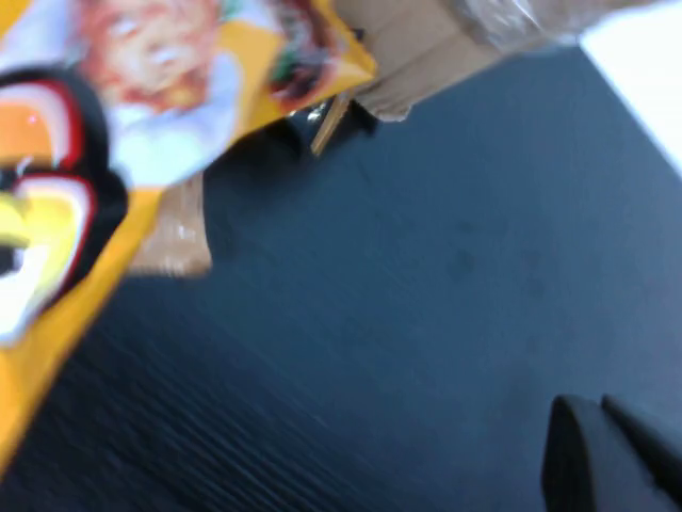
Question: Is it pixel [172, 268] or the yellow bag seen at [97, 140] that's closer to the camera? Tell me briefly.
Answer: The yellow bag seen at [97, 140] is nearer the lens.

